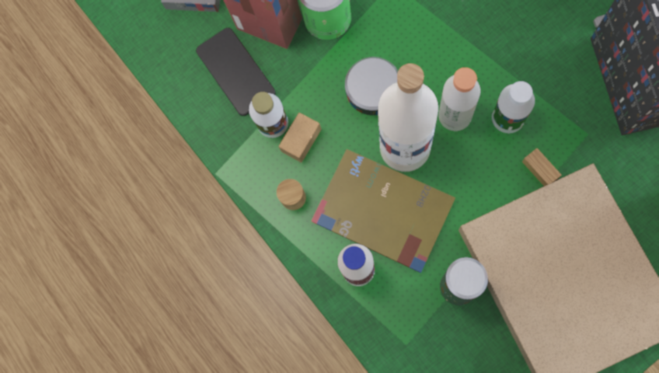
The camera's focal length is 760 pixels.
What's the depth to the surface at (64, 246), in cm? A rough figure will do. Answer: 187 cm.
How far does the surface at (444, 200) lie from the point of view of this shot, in cm? A rough figure will do. Answer: 112 cm.
Checking: how far is the cylinder at pixel (291, 194) from the bottle at pixel (459, 99), in cm? A rough figure will do. Answer: 28 cm.
Quick one: depth of the bottle at pixel (459, 99), in cm? A rough figure will do. Answer: 103 cm.
Estimate the distance that separates the surface at (444, 200) and the surface at (561, 367). In cm, please. A rough figure will do. Answer: 28 cm.
Work out how far the cylinder at pixel (291, 194) is from the camera's viewpoint. In cm, please. A rough figure will do. Answer: 111 cm.
Give me the depth of the surface at (573, 193). In cm, please. A rough figure will do. Answer: 108 cm.
Checking: how far is the surface at (489, 222) from my camera right now, in cm? A rough figure will do. Answer: 108 cm.
